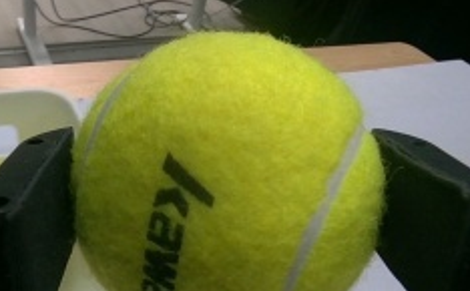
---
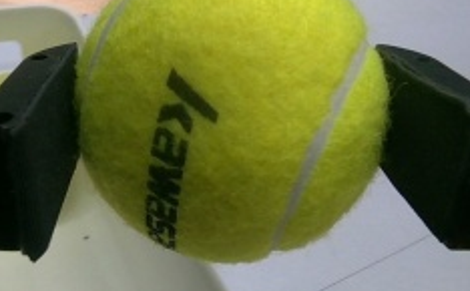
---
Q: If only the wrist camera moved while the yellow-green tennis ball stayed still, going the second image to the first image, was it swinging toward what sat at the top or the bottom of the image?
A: the top
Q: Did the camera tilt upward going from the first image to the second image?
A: no
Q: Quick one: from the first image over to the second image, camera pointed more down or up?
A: down
